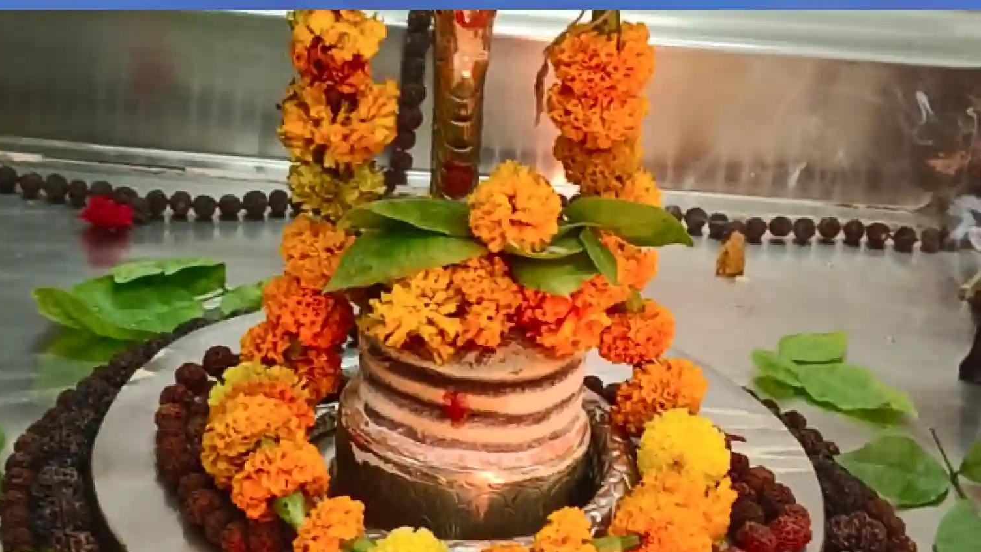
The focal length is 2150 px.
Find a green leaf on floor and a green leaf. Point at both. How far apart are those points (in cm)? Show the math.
Green leaf on floor: pixel (899, 471), depth ≈ 119.0 cm
Green leaf: pixel (398, 256), depth ≈ 95.2 cm
Gap across the image ≈ 29.4 cm
Depth gap = 119.0 − 95.2 = 23.8 cm
Total distance = √(gap across the image² + depth gap²) = √(29.4² + 23.8²) = 37.8 cm
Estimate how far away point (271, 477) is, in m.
1.00
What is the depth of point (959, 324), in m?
1.40
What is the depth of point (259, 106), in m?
1.51
